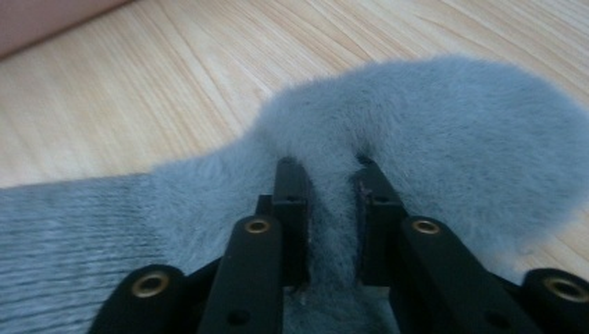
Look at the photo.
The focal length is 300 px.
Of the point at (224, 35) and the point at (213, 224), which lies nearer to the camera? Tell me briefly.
Looks like the point at (213, 224).
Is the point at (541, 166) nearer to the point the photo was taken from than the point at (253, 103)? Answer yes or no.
Yes
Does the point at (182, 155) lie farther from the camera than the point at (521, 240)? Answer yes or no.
Yes
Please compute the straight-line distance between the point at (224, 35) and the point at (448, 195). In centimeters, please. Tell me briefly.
Straight line: 13.8 cm.
